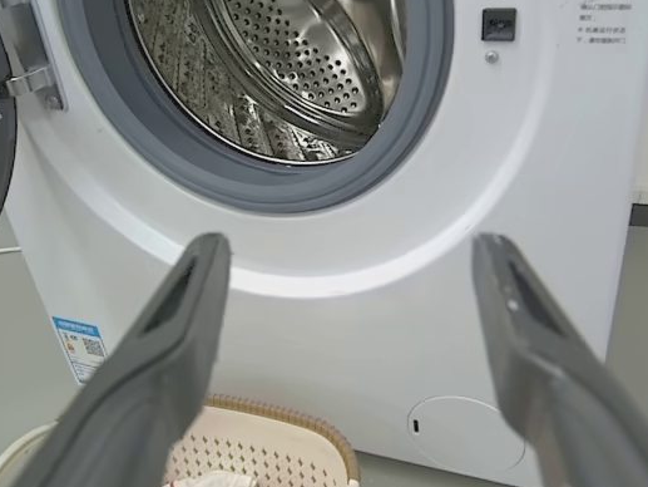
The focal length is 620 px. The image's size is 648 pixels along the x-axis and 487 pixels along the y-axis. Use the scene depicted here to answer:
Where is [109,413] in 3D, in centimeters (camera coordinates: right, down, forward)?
(-2.7, 2.1, 7.8)

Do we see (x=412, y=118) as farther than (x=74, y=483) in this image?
Yes

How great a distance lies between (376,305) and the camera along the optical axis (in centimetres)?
55.3

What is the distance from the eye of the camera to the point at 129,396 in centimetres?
8.1

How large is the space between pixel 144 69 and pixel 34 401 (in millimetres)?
507

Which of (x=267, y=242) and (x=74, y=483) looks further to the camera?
(x=267, y=242)

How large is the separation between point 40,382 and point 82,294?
258 mm

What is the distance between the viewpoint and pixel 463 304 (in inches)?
20.53

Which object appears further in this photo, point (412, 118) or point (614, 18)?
point (412, 118)

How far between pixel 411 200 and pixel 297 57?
1.474 feet

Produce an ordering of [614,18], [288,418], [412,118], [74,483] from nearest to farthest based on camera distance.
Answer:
[74,483] → [614,18] → [412,118] → [288,418]

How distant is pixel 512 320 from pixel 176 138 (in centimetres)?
54.4

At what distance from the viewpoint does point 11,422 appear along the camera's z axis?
2.693ft

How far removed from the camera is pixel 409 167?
1.616 ft

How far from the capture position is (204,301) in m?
0.097

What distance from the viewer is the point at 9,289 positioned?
1.100 m

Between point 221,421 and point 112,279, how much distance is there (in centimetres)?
19.3

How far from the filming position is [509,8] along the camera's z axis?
400 mm

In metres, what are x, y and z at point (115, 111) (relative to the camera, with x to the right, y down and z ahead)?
(-0.193, -0.123, 0.573)

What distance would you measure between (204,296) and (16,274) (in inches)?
45.77

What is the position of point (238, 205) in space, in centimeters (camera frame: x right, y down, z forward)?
(-7.9, -3.6, 57.1)

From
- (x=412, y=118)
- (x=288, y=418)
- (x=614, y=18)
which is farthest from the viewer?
(x=288, y=418)

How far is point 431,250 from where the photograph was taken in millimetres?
511
